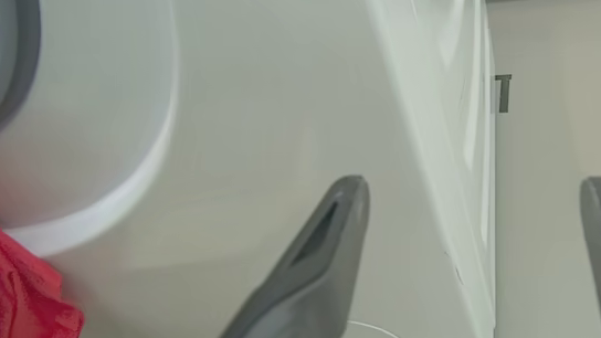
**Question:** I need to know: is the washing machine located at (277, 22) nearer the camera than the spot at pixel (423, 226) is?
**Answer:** Yes

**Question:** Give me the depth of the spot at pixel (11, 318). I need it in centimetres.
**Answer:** 34.8

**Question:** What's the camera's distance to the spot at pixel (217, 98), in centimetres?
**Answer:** 24.4

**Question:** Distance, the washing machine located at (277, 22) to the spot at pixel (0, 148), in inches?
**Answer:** 7.4

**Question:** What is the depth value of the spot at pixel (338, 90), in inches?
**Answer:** 8.9

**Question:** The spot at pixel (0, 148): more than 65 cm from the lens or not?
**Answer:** No

